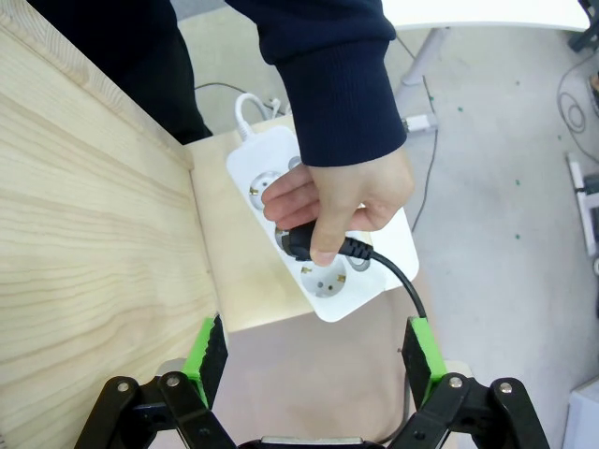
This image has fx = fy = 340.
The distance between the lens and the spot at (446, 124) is 134.9 centimeters.
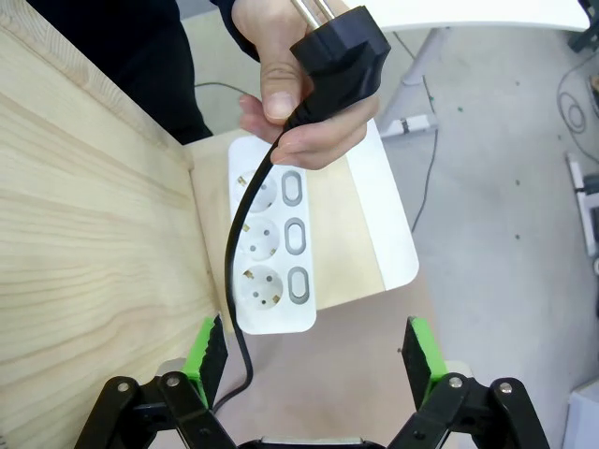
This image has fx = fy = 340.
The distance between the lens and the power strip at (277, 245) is 28.9 centimeters.
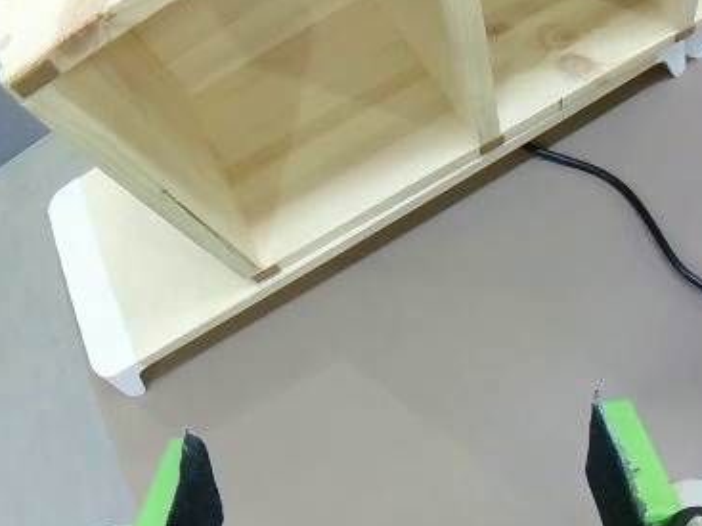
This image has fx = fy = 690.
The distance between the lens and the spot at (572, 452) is 47.0 centimeters.
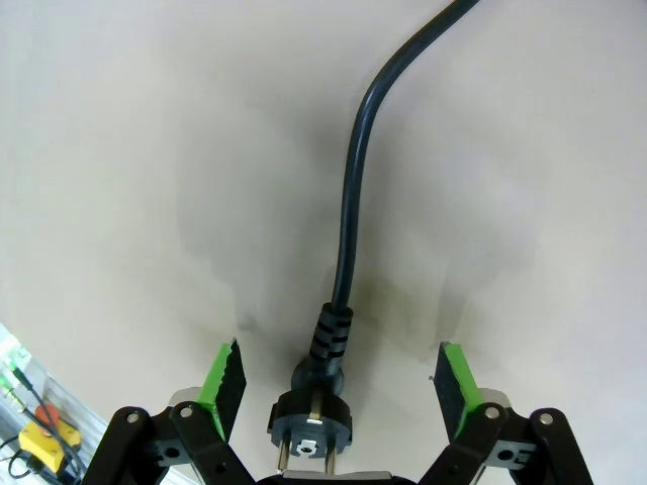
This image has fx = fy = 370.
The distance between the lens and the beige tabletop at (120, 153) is 14.5 centimeters.
